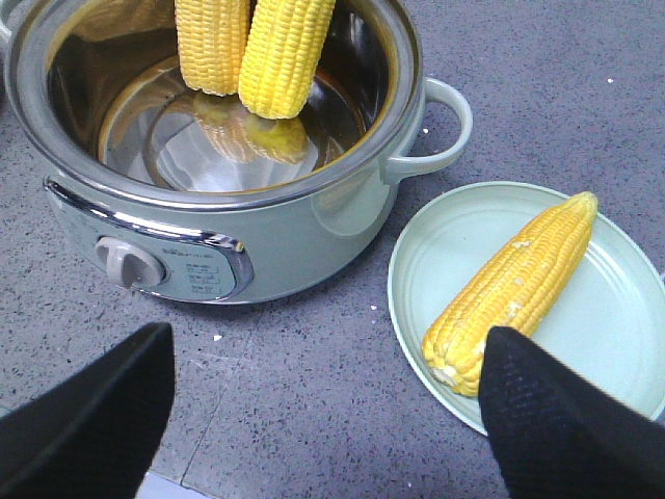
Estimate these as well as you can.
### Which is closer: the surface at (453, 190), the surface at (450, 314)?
The surface at (450, 314) is nearer.

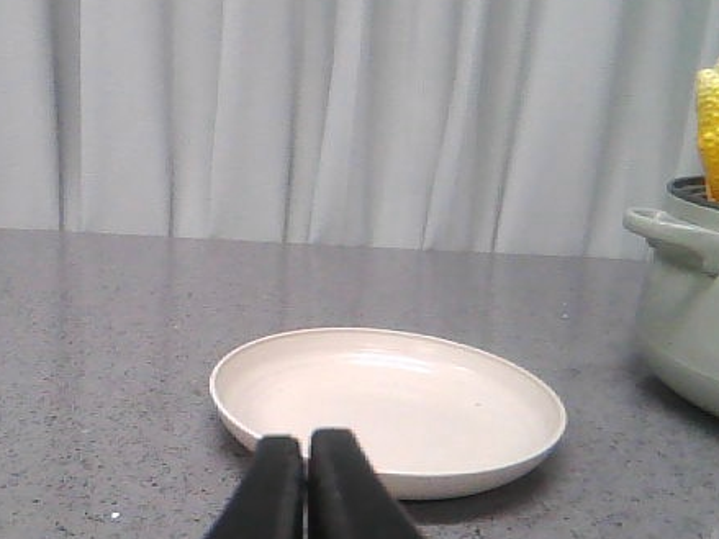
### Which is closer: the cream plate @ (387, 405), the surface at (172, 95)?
The cream plate @ (387, 405) is nearer.

